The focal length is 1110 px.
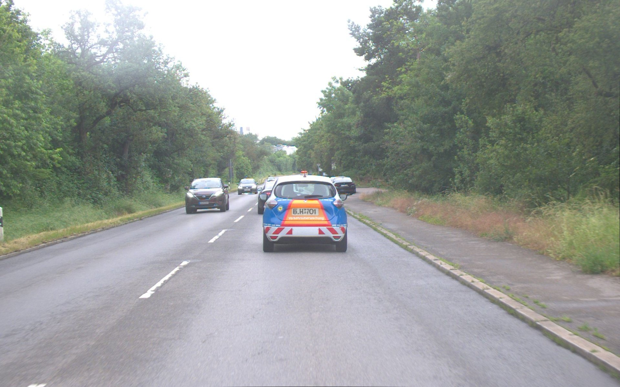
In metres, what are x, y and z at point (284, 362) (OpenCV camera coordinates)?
(-0.19, 1.43, 9.22)

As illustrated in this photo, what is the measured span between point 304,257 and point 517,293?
7.71 m

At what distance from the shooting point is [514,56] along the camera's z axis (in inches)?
917

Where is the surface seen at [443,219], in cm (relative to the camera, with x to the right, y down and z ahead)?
(399, 89, 3263)

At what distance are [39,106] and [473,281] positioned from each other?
1257 inches

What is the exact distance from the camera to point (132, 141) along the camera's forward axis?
65.2m

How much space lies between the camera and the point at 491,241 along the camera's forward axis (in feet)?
75.8

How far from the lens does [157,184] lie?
74.8 metres

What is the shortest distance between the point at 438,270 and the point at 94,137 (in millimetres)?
37747

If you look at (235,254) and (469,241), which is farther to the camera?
(469,241)

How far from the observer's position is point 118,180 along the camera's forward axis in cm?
5929

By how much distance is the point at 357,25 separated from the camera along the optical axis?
2452 inches

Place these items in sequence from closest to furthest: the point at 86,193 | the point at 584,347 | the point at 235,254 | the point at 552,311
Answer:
the point at 584,347 < the point at 552,311 < the point at 235,254 < the point at 86,193

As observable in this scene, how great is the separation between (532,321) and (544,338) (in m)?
1.01

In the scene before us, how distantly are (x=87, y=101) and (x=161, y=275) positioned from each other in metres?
35.2

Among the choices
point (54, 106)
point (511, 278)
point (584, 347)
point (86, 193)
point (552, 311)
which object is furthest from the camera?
point (86, 193)

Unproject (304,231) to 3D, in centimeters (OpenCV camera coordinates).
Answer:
(-7, 80, 2111)

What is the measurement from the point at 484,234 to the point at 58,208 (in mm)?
22398

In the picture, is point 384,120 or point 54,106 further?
point 384,120

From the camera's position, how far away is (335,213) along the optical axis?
2120 cm

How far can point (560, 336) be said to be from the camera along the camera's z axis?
34.1ft

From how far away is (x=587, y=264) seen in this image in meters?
15.8

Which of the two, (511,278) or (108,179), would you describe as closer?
(511,278)
